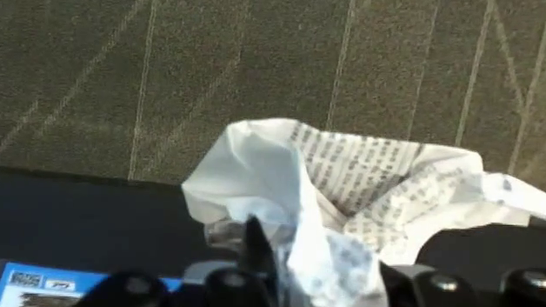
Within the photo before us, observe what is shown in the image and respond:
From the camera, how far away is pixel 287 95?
3.420ft

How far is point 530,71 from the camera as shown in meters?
1.134

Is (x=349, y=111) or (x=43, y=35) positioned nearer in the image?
(x=43, y=35)

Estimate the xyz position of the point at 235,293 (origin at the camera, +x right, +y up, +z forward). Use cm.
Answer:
(-0.7, -2.6, 11.9)

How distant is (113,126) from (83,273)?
1.451ft

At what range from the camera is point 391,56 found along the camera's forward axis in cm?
107.3

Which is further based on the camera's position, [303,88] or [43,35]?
[303,88]

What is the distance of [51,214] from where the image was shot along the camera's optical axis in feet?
2.420

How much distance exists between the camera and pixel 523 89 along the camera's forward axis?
1138 millimetres

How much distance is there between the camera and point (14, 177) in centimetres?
88.0

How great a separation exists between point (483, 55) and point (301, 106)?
1.015ft

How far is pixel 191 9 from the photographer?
97.9 cm

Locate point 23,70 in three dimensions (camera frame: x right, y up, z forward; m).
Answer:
(-0.382, 0.128, 0.936)

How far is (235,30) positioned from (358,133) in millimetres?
265

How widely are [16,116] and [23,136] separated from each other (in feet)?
0.112

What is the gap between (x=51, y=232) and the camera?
0.674 metres

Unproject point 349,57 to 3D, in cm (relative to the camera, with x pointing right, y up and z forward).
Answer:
(11.8, 15.3, 105.6)

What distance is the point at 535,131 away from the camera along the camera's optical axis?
3.793ft

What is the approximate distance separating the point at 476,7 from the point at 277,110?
0.357 meters

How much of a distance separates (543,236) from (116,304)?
110.9 cm
